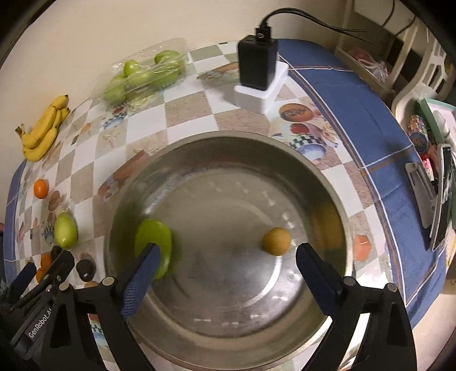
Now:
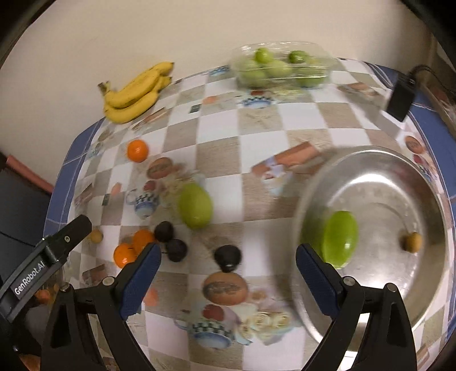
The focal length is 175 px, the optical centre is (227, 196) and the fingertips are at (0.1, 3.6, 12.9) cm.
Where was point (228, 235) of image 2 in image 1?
[88, 251]
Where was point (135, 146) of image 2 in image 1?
[38, 186]
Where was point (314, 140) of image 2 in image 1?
[149, 146]
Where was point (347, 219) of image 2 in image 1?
[151, 228]
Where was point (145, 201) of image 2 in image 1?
[48, 230]
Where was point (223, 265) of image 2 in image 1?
[81, 276]
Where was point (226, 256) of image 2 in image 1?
[81, 269]
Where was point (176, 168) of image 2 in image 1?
[61, 199]
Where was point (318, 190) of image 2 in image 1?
[123, 203]
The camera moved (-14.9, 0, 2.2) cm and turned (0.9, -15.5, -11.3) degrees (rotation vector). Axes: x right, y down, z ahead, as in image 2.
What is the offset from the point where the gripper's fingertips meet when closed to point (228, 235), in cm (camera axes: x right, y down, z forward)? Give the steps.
In image 1: (88, 251)
Lens distortion: too large to triangulate
Estimated depth ≈ 19.6 cm
Right of the camera = (x - centre x) · depth / focal length = (228 - 227) · 19.6 / 175 = 0.1 cm
Down from the camera = (y - centre y) · depth / focal length = (235 - 196) · 19.6 / 175 = 4.4 cm
From the fingertips = (right, down, depth) - fingertips = (0.1, 4.4, 19.6) - (0.1, 3.6, 12.9) = (0.0, 0.8, 6.7) cm
If I closed now, would that point be between the fingertips? no
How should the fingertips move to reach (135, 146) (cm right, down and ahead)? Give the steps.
In image 1: (38, 186)
Lens distortion: too large to triangulate
Estimated depth ≈ 25.7 cm
Right of the camera ≈ -15.4 cm
Down from the camera ≈ -8.4 cm
From the fingertips = (right, down, depth) - fingertips = (-15.4, -8.4, 25.7) - (0.1, 3.6, 12.9) = (-15.5, -12.0, 12.8) cm
If I closed now, would that point be between the fingertips? no
